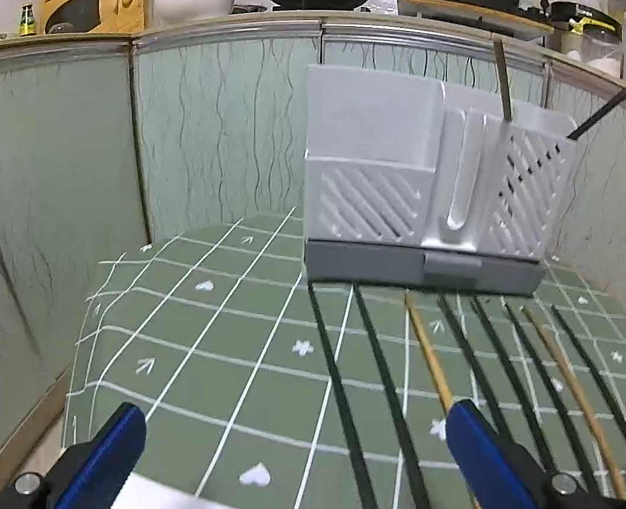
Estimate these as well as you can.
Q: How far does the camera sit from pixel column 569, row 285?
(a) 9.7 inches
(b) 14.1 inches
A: (b) 14.1 inches
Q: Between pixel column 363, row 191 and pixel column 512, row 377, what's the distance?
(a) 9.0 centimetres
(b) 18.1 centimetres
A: (b) 18.1 centimetres
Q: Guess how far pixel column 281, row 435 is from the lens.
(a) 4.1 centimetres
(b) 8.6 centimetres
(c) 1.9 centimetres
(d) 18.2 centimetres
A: (d) 18.2 centimetres
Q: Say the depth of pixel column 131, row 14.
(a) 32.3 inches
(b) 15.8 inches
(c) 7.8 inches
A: (a) 32.3 inches
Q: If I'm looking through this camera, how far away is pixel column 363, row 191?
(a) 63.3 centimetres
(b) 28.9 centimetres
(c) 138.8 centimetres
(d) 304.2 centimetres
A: (b) 28.9 centimetres
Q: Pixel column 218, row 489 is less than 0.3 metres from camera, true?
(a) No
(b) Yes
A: (b) Yes
